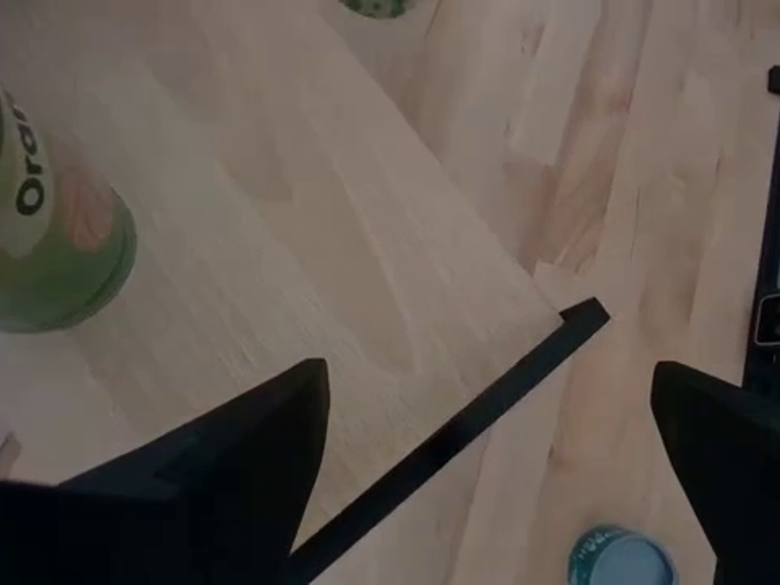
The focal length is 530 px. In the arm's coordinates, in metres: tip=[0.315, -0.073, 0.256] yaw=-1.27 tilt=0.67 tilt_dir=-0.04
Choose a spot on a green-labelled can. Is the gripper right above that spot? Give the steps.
Green-labelled can: pixel (18, 205)
Spot straight below the gripper: (407, 419)
Offset right in the picture ≈ -0.113 m
Offset up in the picture ≈ 0.047 m
Picture right, in the arm's axes = (cos(yaw), sin(yaw)) = (cos(-1.27), sin(-1.27)) = (0.296, -0.955)
Picture up, in the arm's axes = (-sin(yaw), cos(yaw)) = (0.955, 0.296)
Move = offset right * picture right + offset up * picture up = -0.113 * (0.296, -0.955) + 0.047 * (0.955, 0.296) = (0.011, 0.122) m
New position = tip + move = (0.315, -0.073) + (0.011, 0.122) = (0.326, 0.049) m
Distance to move = sqrt(0.011^2 + 0.122^2) = 0.122 m
Lined up (within 0.02 m)? 0.122 >= 0.02, so no
